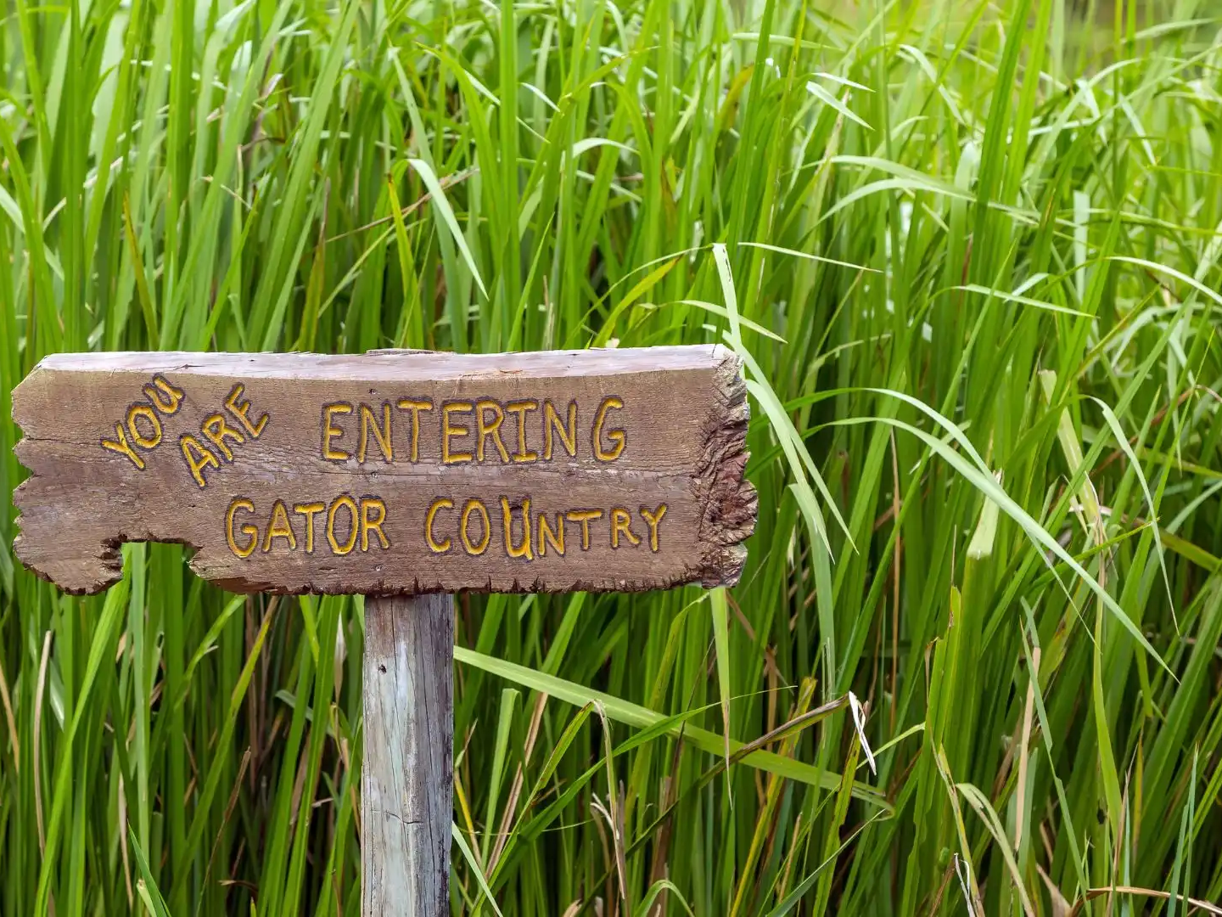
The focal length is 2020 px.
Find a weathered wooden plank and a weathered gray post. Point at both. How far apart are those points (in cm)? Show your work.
Weathered wooden plank: pixel (391, 470), depth: about 200.2 cm
Weathered gray post: pixel (407, 757), depth: about 212.7 cm
Offset across the image: about 30.3 cm
Depth offset = 212.7 - 200.2 = 12.5 cm
Distance = sqrt(offset across the image^2 + depth offset^2) = sqrt(30.3^2 + 12.5^2) = 32.8 cm
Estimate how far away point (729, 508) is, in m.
1.96
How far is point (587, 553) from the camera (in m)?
1.98
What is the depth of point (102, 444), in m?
2.07
